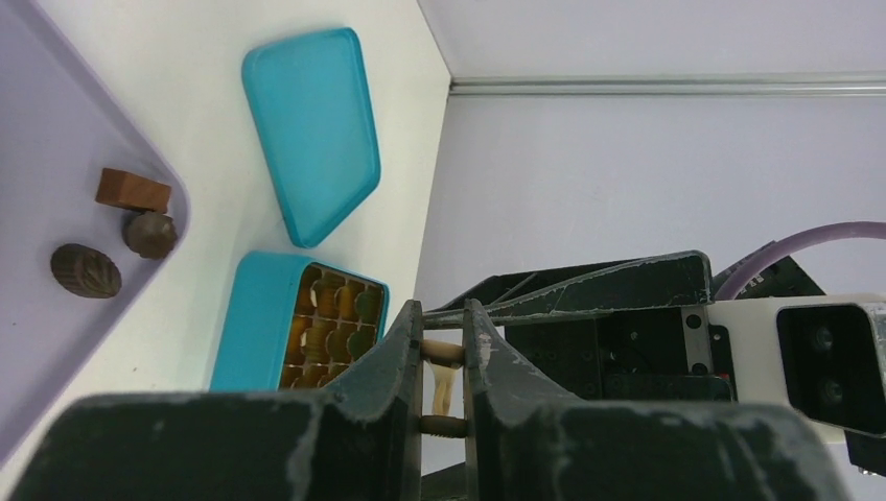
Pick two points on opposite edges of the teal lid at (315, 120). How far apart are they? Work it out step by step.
Real size ≈ 18.9 cm
Endpoints: (294, 36), (341, 222)
Size in pixels = √((341 - 294)² + (222 - 36)²) = 192 px
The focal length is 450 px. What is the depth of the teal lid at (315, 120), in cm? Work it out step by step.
Depth = focal length × real size / size in pixels = 450 × 18.9 / 192 = 44.3 cm
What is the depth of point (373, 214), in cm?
59.2
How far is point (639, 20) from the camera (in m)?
0.676
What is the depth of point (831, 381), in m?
0.158
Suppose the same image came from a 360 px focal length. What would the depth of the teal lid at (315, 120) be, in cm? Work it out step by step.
Depth = focal length × real size / size in pixels = 360 × 18.9 / 192 = 35.4 cm
